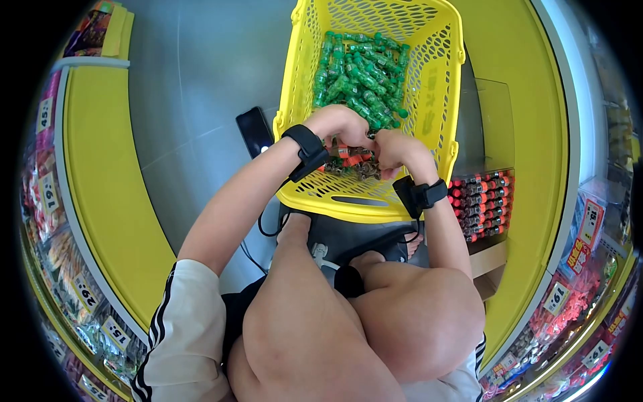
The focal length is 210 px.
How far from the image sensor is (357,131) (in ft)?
0.94

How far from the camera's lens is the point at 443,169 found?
0.33 meters

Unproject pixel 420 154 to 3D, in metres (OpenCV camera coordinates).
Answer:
(0.124, -0.078, 0.267)

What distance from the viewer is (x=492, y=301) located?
0.56 metres

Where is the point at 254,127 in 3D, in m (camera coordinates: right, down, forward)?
(-0.207, -0.216, 0.487)

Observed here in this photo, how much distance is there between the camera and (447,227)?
269 mm

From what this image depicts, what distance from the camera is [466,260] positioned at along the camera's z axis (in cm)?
27.4

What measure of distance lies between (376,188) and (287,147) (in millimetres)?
256

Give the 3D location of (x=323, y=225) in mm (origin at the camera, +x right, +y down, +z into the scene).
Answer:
(-29, 48, 617)

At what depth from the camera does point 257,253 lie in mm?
656

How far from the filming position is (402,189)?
0.33 m

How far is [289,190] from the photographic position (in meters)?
0.36

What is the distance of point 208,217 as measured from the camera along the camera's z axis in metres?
0.20

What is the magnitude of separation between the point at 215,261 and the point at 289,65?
0.30 meters

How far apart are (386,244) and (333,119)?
0.46m
